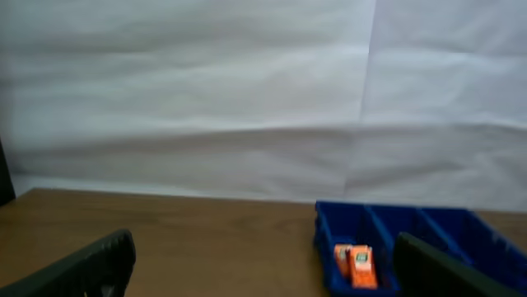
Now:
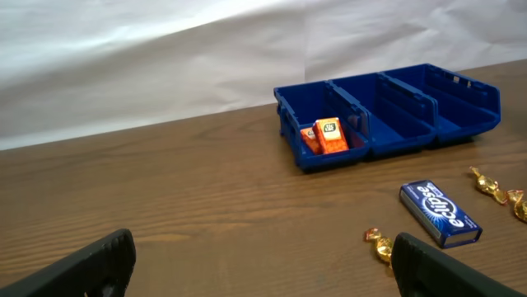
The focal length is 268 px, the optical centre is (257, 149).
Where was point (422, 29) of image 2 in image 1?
[462, 167]
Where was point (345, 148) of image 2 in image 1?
[374, 283]
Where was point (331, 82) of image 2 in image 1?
[369, 209]
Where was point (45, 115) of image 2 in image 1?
[113, 170]
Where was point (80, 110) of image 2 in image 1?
[142, 172]
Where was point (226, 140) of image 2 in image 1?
[262, 236]
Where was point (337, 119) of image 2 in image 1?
[370, 249]
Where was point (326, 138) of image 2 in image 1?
[357, 267]
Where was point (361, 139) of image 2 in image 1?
[390, 279]
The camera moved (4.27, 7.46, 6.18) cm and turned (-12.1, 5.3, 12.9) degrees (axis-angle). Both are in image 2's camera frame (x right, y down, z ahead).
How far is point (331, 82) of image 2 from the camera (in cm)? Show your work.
In image 1: (369, 209)
Lens distortion: small
Corrected for the turn = (369, 209) rotated by (12.1, -5.3, -12.9) degrees = (343, 128)
Shift in y = 128 - 82 = 46 px
Pixels from centre = 128 - 149 = -21 px
Depth = (focal length * move down - pixels from centre * move ahead) / shift = (268 * 7.46 - (-21) * 6.18) / 46 = (1999.28 - (-129.78)) / 46 = 2129.06 / 46 = 46.3 cm
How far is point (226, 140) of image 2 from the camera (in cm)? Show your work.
In image 1: (262, 236)
Lens distortion: small
Corrected for the turn = (262, 236) rotated by (12.1, -5.3, -12.9) degrees = (250, 177)
Shift in y = 177 - 140 = 37 px
Pixels from centre = 177 - 149 = 28 px
Depth = (focal length * move down - pixels from centre * move ahead) / shift = (268 * 7.46 - 28 * 6.18) / 37 = (1999.28 - 173.04) / 37 = 1826.24 / 37 = 49.4 cm
